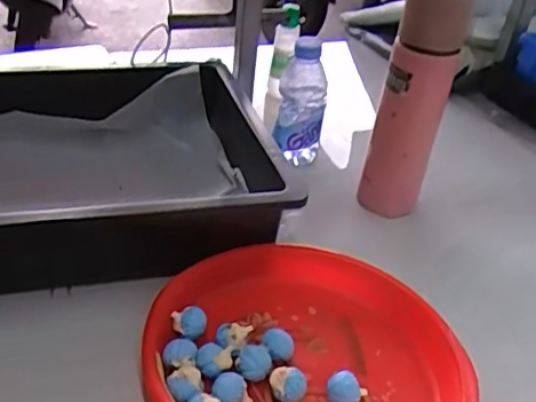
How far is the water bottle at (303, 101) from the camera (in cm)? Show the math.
Opposite edges: (310, 37), (293, 165)
Physical span ≈ 15.5 cm
Span in the image = √((310 − 293)² + (165 − 37)²) = 129 px
Focal length ≈ 640 px
Depth = focal length × physical span / span in the image = 640 × 15.5 / 129 = 76.9 cm
